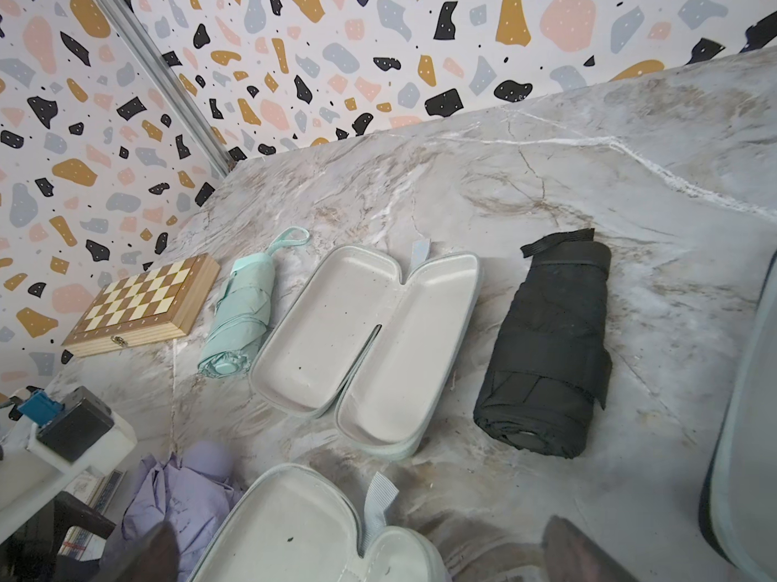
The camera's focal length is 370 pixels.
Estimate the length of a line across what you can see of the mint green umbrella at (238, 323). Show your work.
True size ~ 19.6 cm
Edge pixels: (214, 377), (279, 235)
Size in pixels = sqrt((279 - 214)**2 + (377 - 235)**2) = 156 px
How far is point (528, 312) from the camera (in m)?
0.257
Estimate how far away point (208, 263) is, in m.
0.538
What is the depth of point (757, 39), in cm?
37.6
